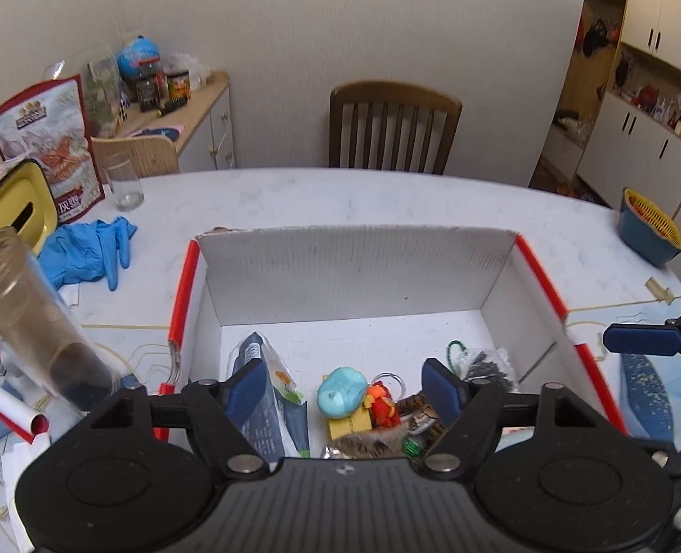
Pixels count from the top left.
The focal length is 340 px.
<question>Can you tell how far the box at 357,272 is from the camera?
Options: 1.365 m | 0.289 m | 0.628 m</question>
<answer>0.289 m</answer>
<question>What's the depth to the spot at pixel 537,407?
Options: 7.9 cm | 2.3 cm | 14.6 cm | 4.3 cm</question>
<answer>7.9 cm</answer>
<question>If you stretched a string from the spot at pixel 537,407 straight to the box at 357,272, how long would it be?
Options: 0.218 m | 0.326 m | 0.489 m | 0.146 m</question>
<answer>0.218 m</answer>
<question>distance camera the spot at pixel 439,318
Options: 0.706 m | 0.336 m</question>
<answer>0.336 m</answer>
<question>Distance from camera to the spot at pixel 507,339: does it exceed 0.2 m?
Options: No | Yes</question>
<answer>Yes</answer>
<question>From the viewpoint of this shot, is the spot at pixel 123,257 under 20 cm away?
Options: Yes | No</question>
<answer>No</answer>
